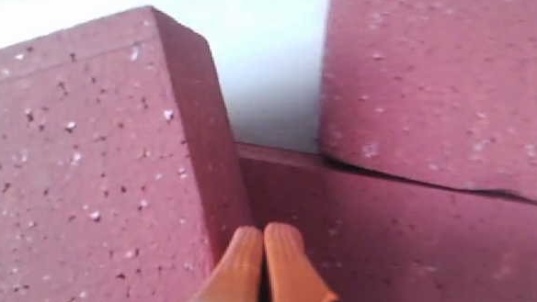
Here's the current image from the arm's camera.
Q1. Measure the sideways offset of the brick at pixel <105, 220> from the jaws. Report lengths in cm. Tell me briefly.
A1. 4.3 cm to the left, more or less.

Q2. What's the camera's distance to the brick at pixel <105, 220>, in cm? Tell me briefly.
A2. 12.1 cm.

